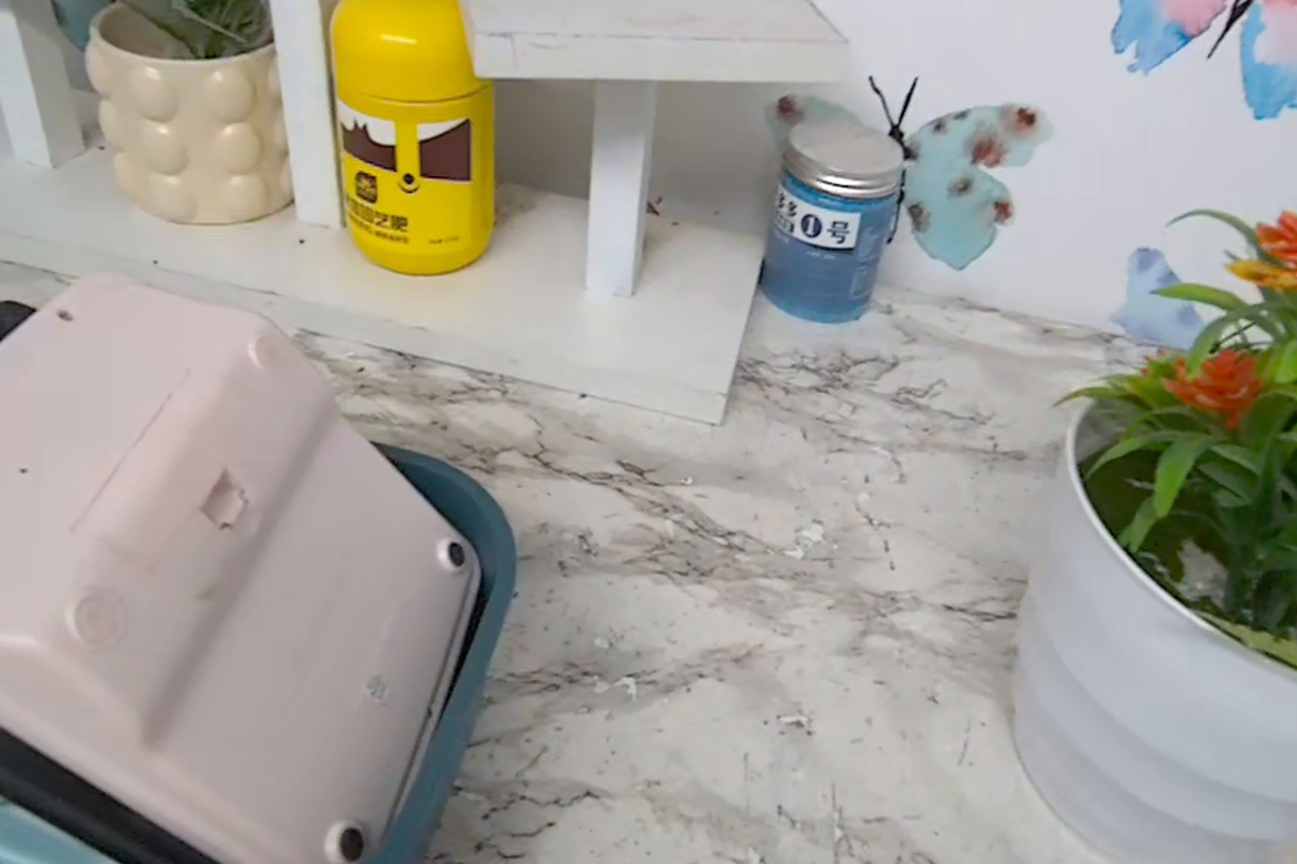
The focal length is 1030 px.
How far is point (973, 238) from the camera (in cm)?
59.3
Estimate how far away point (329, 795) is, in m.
0.259
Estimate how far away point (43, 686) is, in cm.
21.0
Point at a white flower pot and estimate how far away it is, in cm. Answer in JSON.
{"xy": [194, 126], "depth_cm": 49.3}
